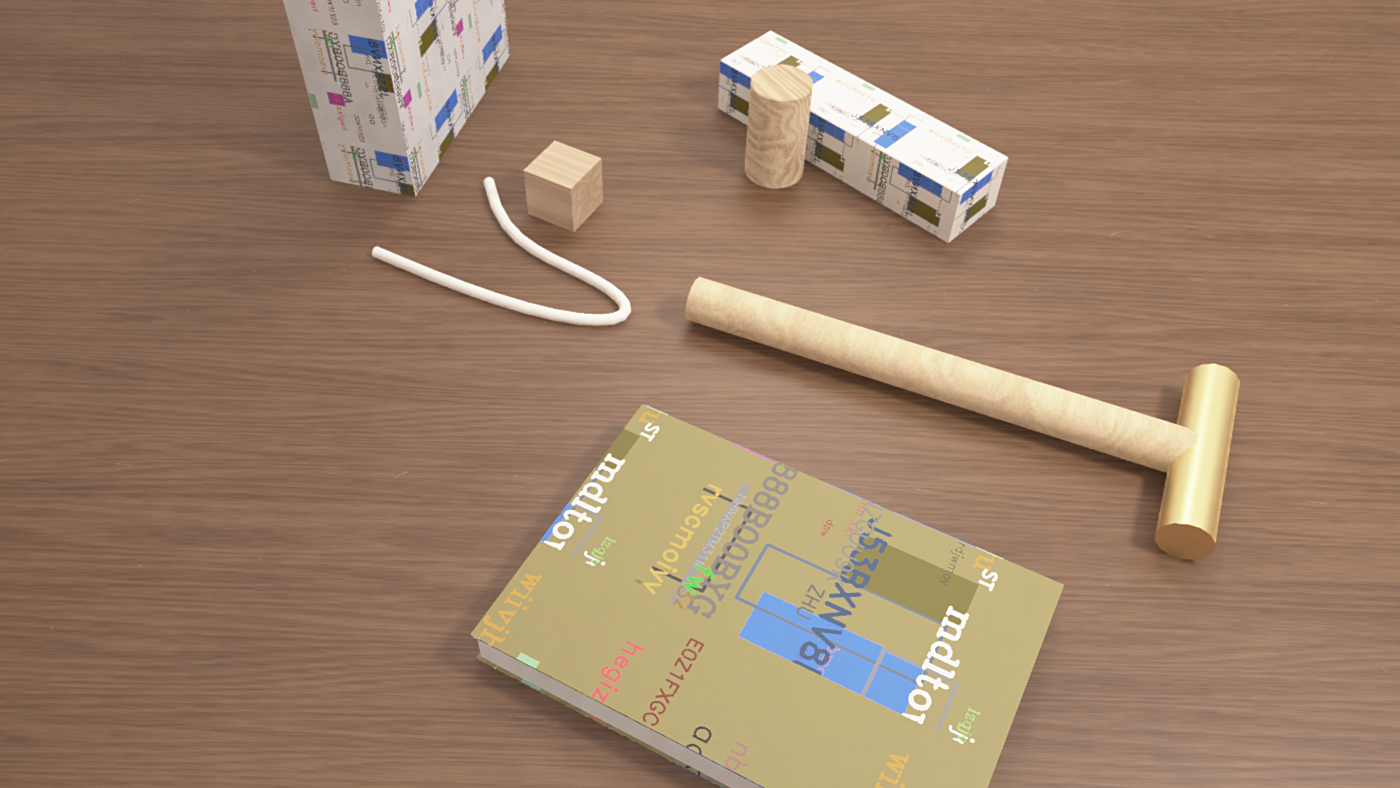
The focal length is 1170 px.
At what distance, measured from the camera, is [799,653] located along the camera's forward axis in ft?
1.65

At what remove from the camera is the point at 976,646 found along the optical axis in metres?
0.51

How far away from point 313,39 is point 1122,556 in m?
0.51

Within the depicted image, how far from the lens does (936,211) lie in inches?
27.59

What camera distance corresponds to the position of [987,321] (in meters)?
0.67

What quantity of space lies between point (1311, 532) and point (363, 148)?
22.13 inches

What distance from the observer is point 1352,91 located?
82.6 centimetres

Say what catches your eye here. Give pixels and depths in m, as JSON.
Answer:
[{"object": "box", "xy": [877, 140], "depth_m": 0.711}]

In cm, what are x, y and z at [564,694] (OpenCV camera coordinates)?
(-5.8, 12.9, 50.3)

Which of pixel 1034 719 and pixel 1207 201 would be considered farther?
pixel 1207 201

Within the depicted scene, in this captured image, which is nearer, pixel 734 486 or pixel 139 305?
pixel 734 486

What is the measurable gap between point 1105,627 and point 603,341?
297 millimetres

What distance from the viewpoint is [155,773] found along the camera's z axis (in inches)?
18.99

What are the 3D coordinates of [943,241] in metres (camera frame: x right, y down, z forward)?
(0.148, -0.092, 0.710)

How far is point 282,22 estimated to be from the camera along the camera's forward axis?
845 mm

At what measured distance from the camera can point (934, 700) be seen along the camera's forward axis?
49.0 cm

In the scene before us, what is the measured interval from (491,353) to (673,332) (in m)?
0.10

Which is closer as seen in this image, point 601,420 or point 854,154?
point 601,420
